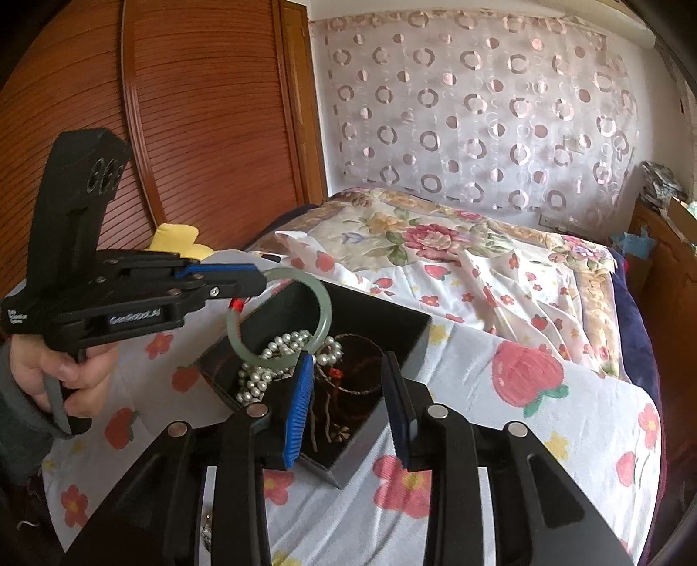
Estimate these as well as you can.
- Do you think the wooden wardrobe located at (196,131) or the box located at (410,331) is closer to the camera?
- the box
- Work out which of the spot at pixel (263,318) and the spot at pixel (495,242) is closer to the camera.
- the spot at pixel (263,318)
- does the camera sit more than 0.1 metres from the spot at pixel (400,318)
- yep
- Does the camera see the spot at pixel (449,132) from a shorter distance than the spot at pixel (199,144)?
- nope
- How far does the spot at pixel (207,219) lie from the point of view of this shot?
- 0.853 metres
- How far from the camera would you say the spot at pixel (239,83) is?
- 0.731 metres
